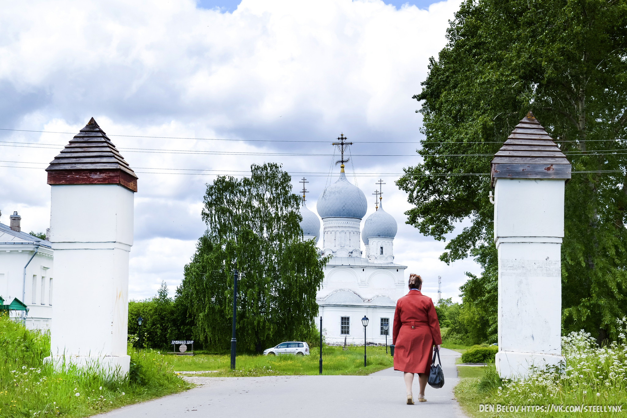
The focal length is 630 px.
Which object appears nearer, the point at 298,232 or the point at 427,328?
the point at 427,328

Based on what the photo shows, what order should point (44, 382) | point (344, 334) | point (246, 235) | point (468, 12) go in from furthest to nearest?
point (344, 334) → point (246, 235) → point (468, 12) → point (44, 382)

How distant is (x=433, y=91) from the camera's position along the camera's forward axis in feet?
86.0

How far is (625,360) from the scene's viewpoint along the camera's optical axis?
895 cm

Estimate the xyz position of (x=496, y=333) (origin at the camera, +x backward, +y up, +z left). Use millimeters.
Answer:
(-37219, -7374, -10833)

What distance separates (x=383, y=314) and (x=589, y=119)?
44611 mm

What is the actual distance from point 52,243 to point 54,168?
130 cm

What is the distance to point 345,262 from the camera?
222 feet

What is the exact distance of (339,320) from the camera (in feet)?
205

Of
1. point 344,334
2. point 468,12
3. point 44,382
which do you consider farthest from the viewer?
point 344,334

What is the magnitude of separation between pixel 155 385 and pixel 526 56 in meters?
15.1

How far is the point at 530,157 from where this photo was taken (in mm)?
10500

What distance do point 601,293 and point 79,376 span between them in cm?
1644

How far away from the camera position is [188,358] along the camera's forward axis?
1277 inches

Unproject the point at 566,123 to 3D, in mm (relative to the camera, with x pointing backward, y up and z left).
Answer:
(-22266, 3042, -8969)

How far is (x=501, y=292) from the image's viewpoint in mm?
10273

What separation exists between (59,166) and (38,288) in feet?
82.9

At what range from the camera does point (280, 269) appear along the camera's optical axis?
119 ft

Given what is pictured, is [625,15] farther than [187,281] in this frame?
No

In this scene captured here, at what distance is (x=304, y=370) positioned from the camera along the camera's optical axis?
2420cm

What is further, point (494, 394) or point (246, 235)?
point (246, 235)

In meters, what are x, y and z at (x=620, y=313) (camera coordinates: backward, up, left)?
(-19.64, -3.29, -9.61)

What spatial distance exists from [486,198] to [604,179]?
425cm
